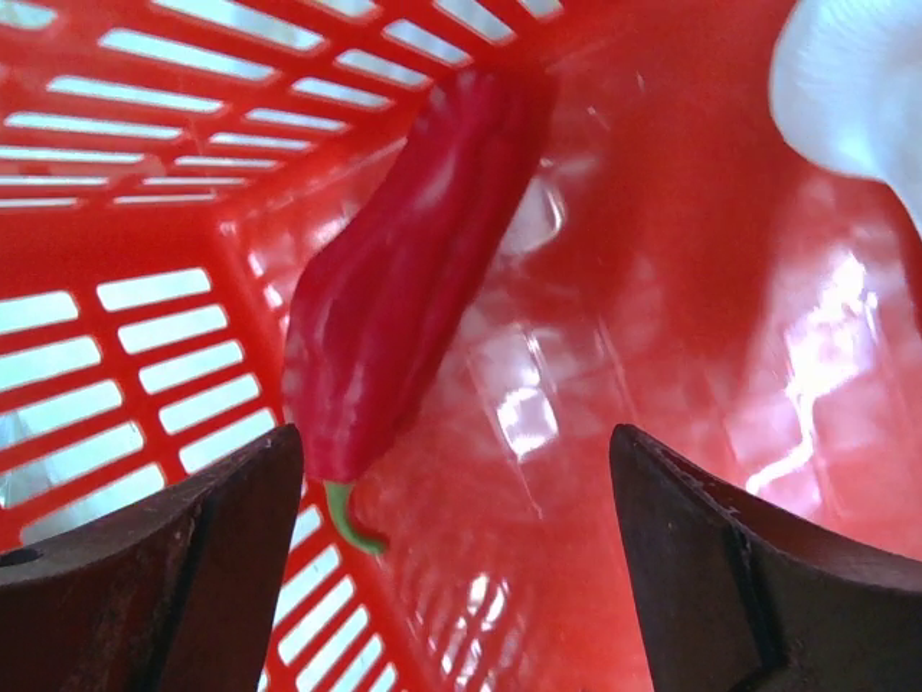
Q: From the camera's perspective, does the basket at (127, 150) sit right or left of the hand?
(1) left (2) right
A: (1)
Q: The pepper at (389, 281) is the destination. Which way should the basket at (127, 150) be pushed: left or right?
(1) right (2) left
A: (1)
